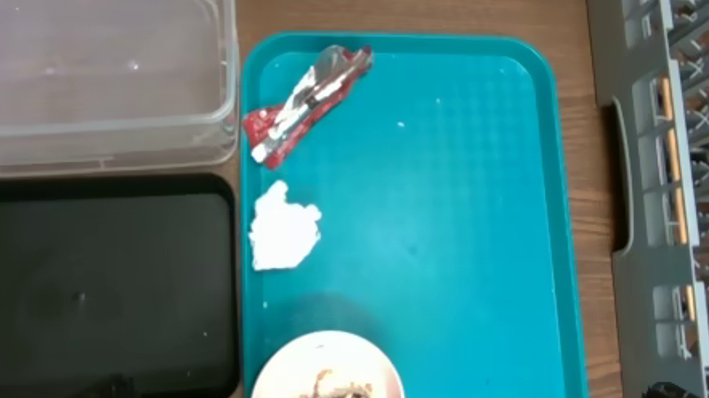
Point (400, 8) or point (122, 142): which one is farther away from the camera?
point (400, 8)

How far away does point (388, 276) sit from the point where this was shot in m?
0.473

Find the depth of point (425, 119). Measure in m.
0.504

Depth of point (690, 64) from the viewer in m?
0.523

